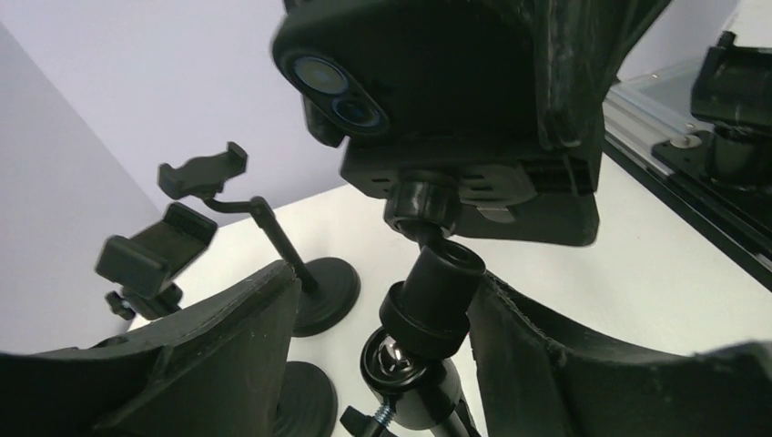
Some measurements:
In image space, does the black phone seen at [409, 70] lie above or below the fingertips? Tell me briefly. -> The black phone seen at [409, 70] appears above the fingertips in the image.
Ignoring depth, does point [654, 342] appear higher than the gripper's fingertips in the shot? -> No.
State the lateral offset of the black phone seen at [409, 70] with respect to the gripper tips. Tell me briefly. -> It comes to 0.009 m to the right.
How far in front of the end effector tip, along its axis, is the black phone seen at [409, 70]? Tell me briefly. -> Close to 0.013 m.
